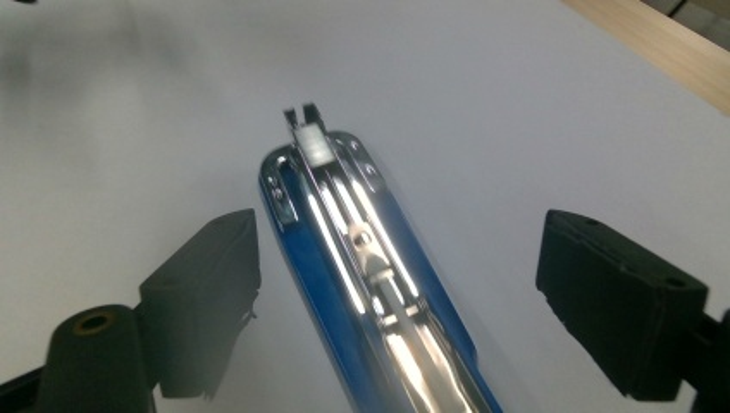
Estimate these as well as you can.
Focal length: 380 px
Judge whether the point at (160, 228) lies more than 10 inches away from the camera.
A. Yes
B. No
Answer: B
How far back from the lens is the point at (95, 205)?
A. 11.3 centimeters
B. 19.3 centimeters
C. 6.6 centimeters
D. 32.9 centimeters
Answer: B
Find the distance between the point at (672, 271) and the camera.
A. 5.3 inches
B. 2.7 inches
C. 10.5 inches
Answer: B
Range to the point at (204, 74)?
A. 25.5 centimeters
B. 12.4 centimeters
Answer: A
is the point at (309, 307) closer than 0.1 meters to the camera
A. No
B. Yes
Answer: A
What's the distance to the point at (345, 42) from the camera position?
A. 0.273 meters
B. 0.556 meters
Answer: A
